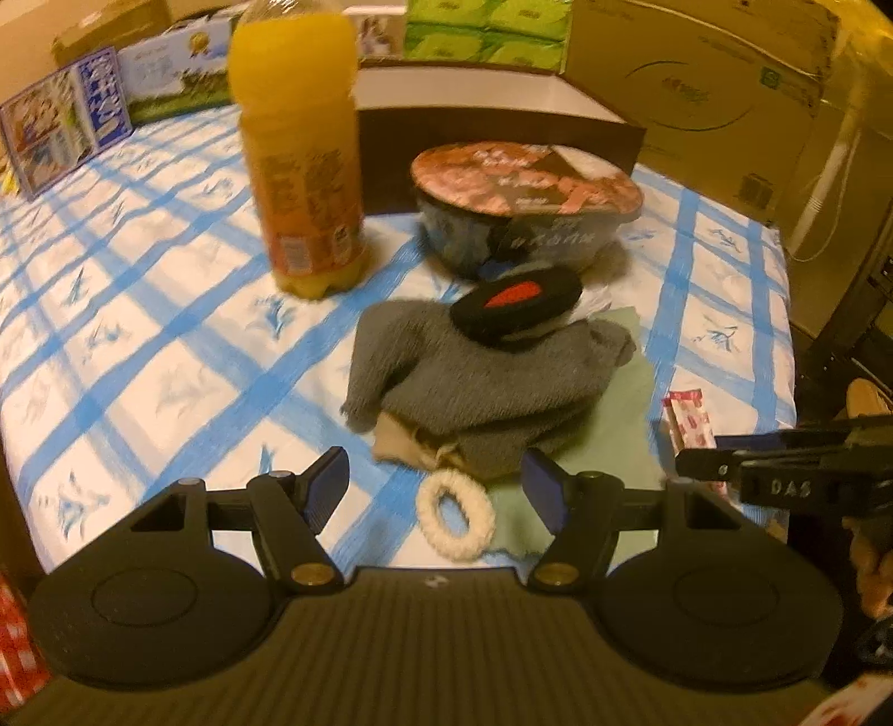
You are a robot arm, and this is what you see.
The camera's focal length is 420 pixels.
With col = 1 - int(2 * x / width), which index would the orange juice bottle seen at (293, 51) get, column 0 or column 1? column 1
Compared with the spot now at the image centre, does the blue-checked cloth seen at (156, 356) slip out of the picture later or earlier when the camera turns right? earlier
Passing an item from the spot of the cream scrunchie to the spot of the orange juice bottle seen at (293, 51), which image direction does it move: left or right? left
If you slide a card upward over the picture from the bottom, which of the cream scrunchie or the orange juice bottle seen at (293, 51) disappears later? the orange juice bottle
